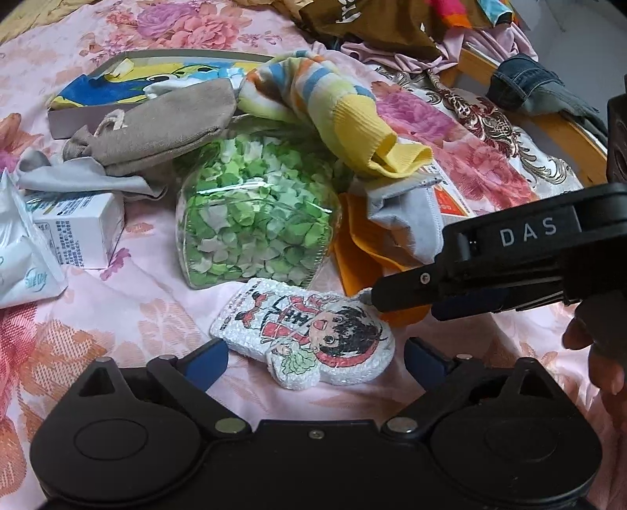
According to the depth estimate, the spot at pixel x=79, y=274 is 0.126 metres from the camera.
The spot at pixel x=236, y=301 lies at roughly 0.163 metres from the camera.
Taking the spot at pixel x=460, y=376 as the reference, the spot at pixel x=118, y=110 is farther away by 0.082 metres.
